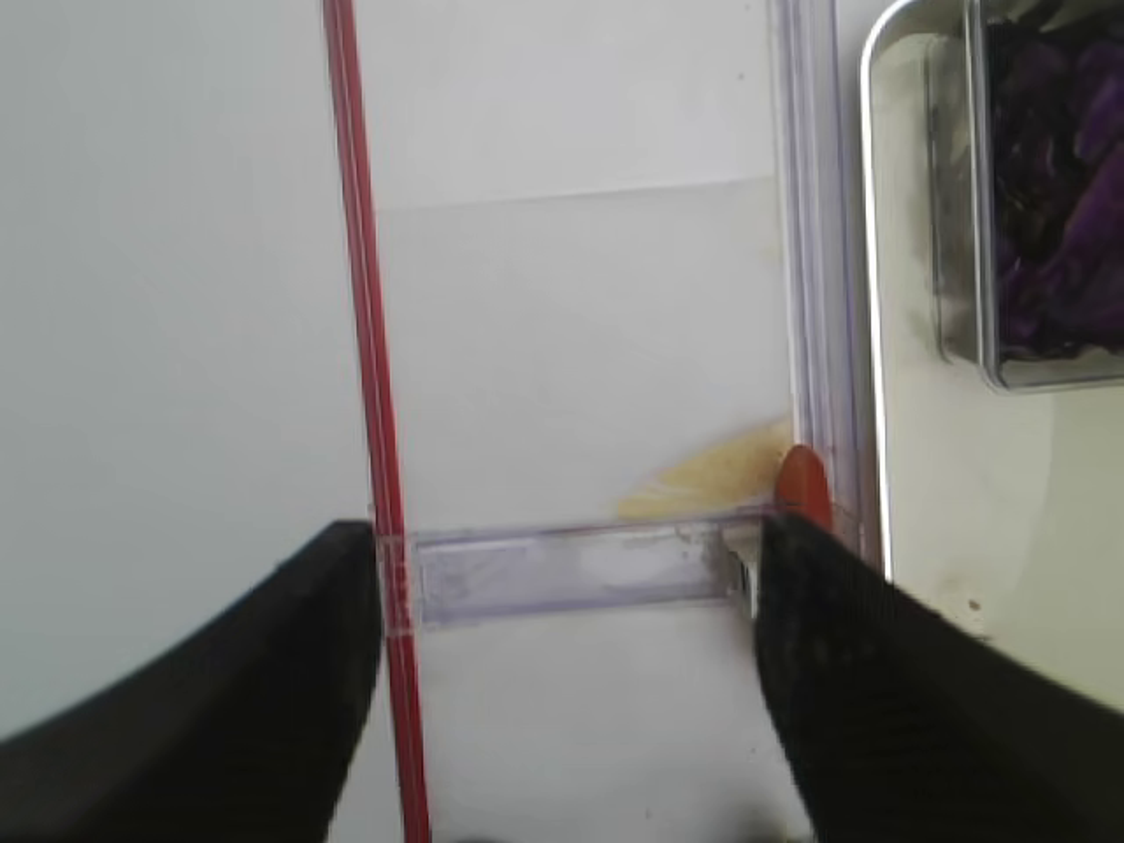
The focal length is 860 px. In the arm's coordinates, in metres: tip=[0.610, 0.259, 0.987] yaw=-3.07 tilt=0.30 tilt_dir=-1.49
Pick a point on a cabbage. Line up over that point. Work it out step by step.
Cabbage: at (1056, 74)
Going straight down, the gripper lands at: (562, 413)
Error right in the image ≈ 0.167 m
Error up in the image ≈ 0.116 m
Image right, in the arm's axes = (cos(yaw), sin(yaw)) = (cos(-3.07), sin(-3.07)) = (-0.997, -0.072)
Image up, in the arm's axes = (-sin(yaw), cos(yaw)) = (0.072, -0.997)
Move = error right * image right + error up * image up = 0.167 * (-0.997, -0.072) + 0.116 * (0.072, -0.997) = (-0.158, -0.128) m
Target = tip + move = (0.610, 0.259) + (-0.158, -0.128) = (0.452, 0.131) m
Length of the move = sqrt((-0.158)^2 + (-0.128)^2) = 0.203 m
Already lined up (within 0.02 m)? 0.203 >= 0.02, so no
